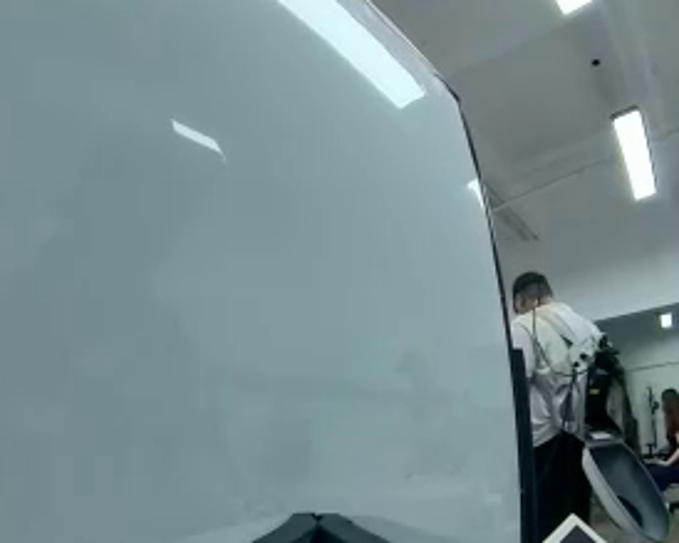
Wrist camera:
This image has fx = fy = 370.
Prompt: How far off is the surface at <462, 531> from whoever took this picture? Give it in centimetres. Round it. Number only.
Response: 33

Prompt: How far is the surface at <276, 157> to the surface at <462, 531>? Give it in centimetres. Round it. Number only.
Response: 41

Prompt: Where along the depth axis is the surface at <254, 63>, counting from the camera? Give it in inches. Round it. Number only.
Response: 12

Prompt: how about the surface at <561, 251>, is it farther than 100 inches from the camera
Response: yes

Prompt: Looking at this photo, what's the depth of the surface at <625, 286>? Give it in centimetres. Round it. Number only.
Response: 372

